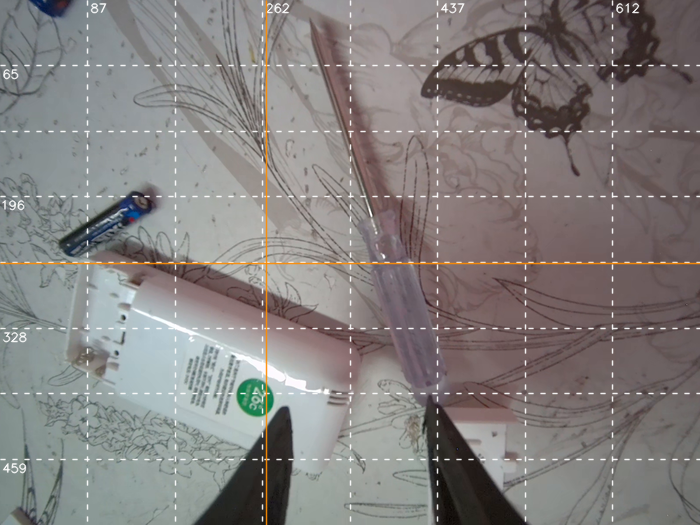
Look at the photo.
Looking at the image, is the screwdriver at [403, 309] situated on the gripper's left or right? right
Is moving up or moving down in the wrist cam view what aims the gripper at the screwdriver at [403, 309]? up
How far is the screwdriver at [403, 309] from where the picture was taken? 4.9 inches
